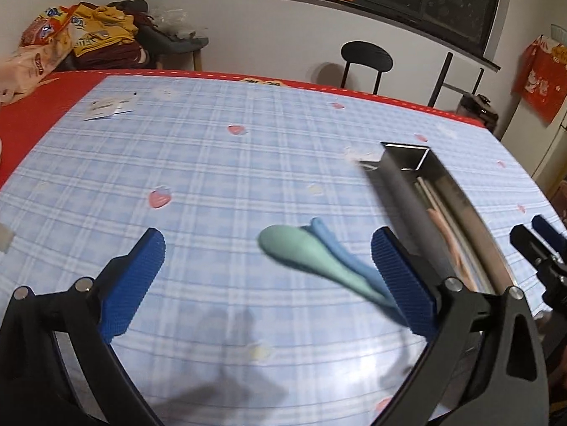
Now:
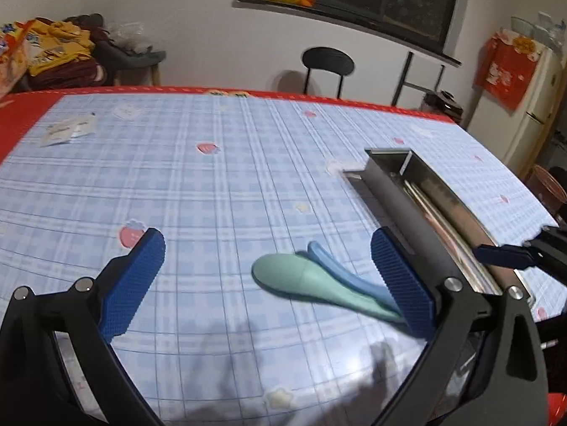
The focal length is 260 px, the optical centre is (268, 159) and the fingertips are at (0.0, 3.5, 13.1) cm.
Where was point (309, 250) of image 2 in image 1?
[312, 225]
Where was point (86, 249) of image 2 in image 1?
[118, 207]
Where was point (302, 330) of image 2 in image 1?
[293, 294]
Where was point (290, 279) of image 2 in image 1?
[290, 248]
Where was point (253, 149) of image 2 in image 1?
[278, 134]
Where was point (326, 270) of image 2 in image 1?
[325, 245]
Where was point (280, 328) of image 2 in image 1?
[274, 290]
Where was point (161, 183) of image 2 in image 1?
[191, 157]
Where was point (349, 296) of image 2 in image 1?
[342, 272]
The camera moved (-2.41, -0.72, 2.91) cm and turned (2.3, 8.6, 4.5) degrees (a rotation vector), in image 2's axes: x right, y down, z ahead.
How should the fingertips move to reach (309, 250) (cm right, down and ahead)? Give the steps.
Match in image 1: (312, 225)
Lens distortion: small
Corrected for the turn = (312, 225) rotated by (-2.3, -8.6, -4.5) degrees = (278, 233)
Disparity in x = 278 − 309 = -31 px
Pixels from centre = 278 − 268 = 10 px
Depth = (focal length × move right − pixels from centre × move ahead) ÷ disparity = (260 × (-2.41) − 10 × 2.91) ÷ (-31) = (-626.6 − 29.1) ÷ (-31) = -655.7 ÷ (-31) = 21.2 cm
Right of the camera ≈ 3.5 cm
Down from the camera ≈ 7.8 cm
From the fingertips = (right, down, depth) − fingertips = (3.5, 7.8, 21.2) − (0.0, 3.5, 13.1) = (3.5, 4.3, 8.1) cm
If I closed now, would that point be between the fingertips? no
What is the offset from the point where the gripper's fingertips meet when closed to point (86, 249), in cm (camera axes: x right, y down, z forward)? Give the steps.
Match in image 1: (118, 207)
Lens distortion: too large to triangulate
Estimated depth ≈ 17.4 cm
Right of the camera ≈ -15.9 cm
Down from the camera ≈ 7.8 cm
From the fingertips = (right, down, depth) − fingertips = (-15.9, 7.8, 17.4) − (0.0, 3.5, 13.1) = (-15.9, 4.3, 4.3) cm
If I closed now, would that point be between the fingertips? no
